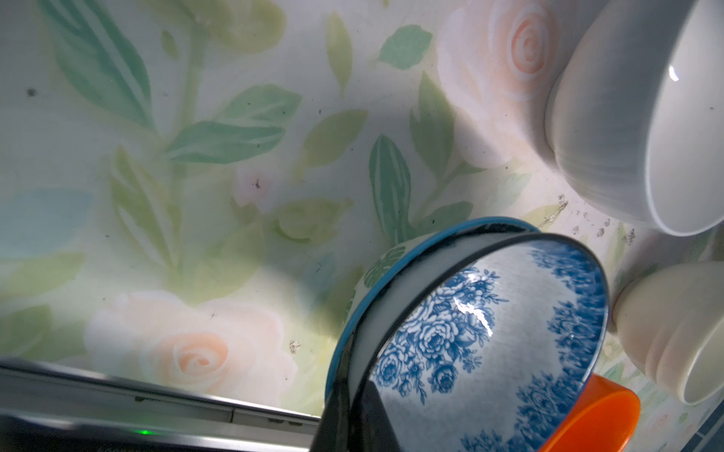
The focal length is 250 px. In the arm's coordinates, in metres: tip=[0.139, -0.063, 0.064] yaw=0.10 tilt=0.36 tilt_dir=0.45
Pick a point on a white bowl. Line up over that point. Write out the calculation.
White bowl: pixel (634, 115)
Spot straight below the gripper: (322, 303)
Error right in the image ~ 0.109 m
Error up in the image ~ 0.089 m
Image right, in the arm's axes = (cos(yaw), sin(yaw)) = (cos(0.10), sin(0.10)) = (0.995, 0.100)
Image up, in the arm's axes = (-sin(yaw), cos(yaw)) = (-0.100, 0.995)
Move = error right * image right + error up * image up = 0.109 * (0.995, 0.100) + 0.089 * (-0.100, 0.995) = (0.100, 0.099) m
New position = tip + move = (0.139, -0.063) + (0.100, 0.099) = (0.239, 0.036) m
Length of the move = sqrt(0.100**2 + 0.099**2) = 0.141 m
Lined up already (within 0.02 m)? 0.141 >= 0.02, so no
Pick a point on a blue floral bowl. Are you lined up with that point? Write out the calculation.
Blue floral bowl: pixel (476, 324)
Spot straight below the gripper: (322, 303)
Error right in the image ~ 0.076 m
Error up in the image ~ -0.007 m
Image right, in the arm's axes = (cos(yaw), sin(yaw)) = (cos(0.10), sin(0.10)) = (0.995, 0.100)
Image up, in the arm's axes = (-sin(yaw), cos(yaw)) = (-0.100, 0.995)
Move = error right * image right + error up * image up = 0.076 * (0.995, 0.100) + (-0.007) * (-0.100, 0.995) = (0.076, 0.001) m
New position = tip + move = (0.139, -0.063) + (0.076, 0.001) = (0.215, -0.062) m
Length of the move = sqrt(0.076**2 + 0.001**2) = 0.076 m
Lined up (within 0.02 m)? 0.076 >= 0.02, so no
